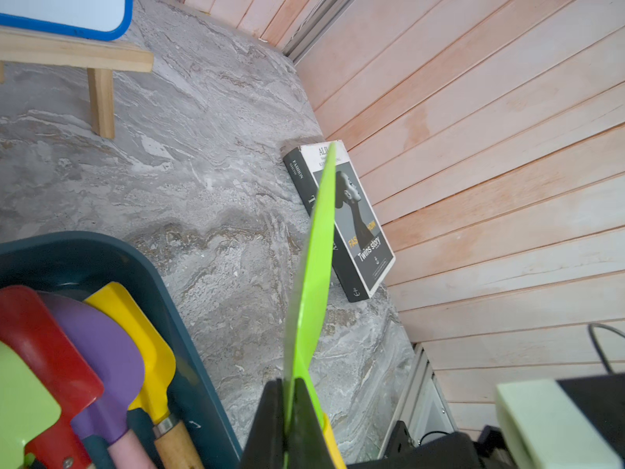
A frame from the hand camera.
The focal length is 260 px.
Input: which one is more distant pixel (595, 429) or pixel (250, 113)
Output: Pixel (250, 113) is the more distant one.
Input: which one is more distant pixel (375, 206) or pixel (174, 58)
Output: Pixel (375, 206) is the more distant one.
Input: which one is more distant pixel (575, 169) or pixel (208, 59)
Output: Pixel (575, 169) is the more distant one.
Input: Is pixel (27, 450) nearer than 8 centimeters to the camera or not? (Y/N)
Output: N
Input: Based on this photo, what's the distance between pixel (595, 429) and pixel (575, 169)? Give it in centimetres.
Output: My estimate is 53.2 centimeters.
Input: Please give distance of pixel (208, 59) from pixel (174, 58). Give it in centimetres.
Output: I'd say 6.1 centimeters.
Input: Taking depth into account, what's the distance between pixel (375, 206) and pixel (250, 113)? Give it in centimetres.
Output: Around 35.8 centimeters.
